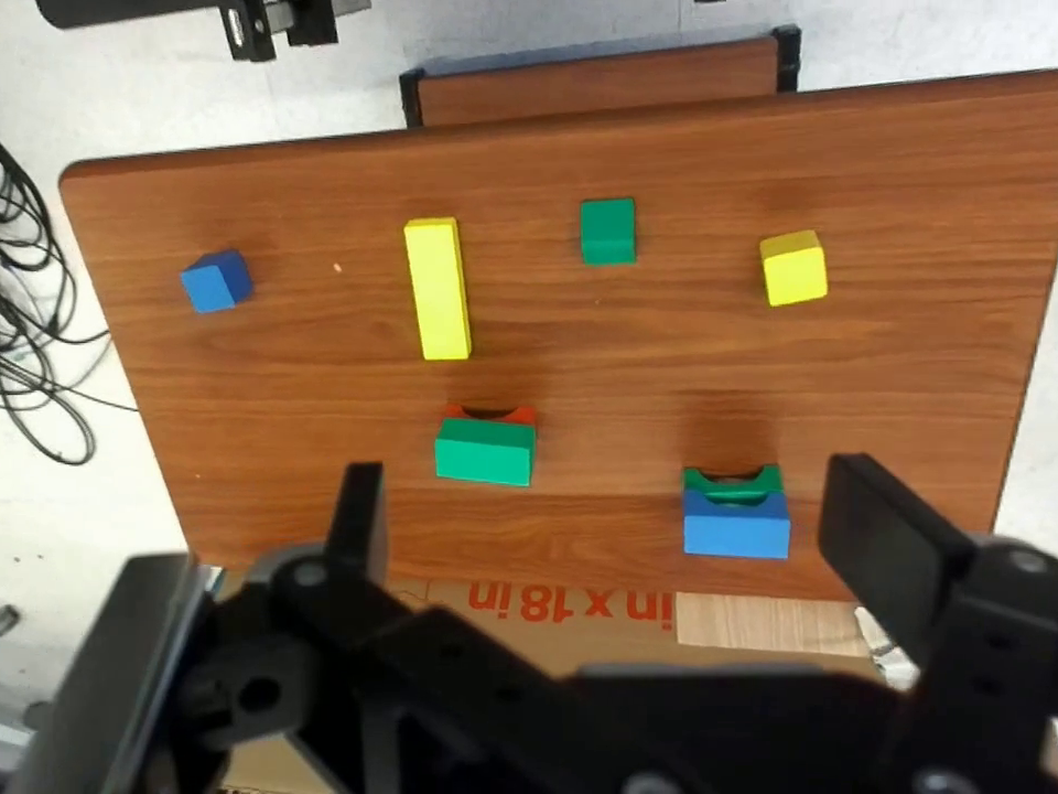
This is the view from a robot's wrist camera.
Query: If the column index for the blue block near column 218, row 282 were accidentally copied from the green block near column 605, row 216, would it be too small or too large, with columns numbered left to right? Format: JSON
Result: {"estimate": "too large"}
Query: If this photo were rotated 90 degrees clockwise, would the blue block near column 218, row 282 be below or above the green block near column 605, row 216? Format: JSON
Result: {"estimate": "above"}
